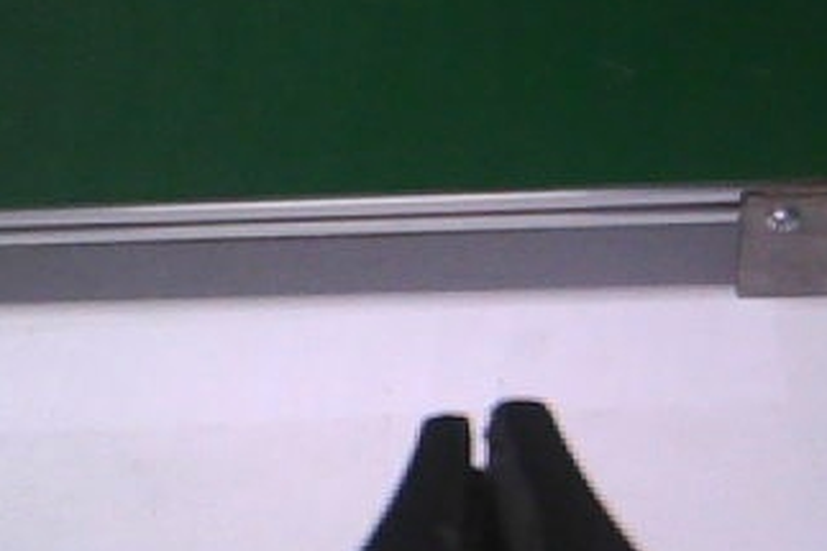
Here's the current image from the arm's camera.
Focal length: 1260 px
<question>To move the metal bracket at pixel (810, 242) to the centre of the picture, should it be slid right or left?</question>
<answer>left</answer>
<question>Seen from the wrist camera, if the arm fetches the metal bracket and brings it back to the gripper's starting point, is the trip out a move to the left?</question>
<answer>no</answer>
